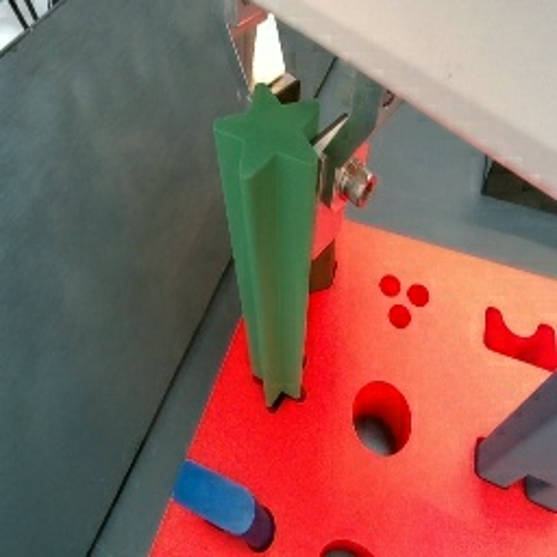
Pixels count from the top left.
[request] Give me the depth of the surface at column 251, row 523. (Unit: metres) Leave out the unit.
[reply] 0.150
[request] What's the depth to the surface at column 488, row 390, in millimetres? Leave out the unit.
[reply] 210
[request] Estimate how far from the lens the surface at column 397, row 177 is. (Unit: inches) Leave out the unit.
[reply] 14.5
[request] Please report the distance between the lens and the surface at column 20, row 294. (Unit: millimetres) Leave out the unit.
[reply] 230
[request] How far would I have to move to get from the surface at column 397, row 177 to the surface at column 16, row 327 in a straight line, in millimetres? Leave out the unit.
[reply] 354
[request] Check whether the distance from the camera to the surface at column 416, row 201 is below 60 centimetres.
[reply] yes
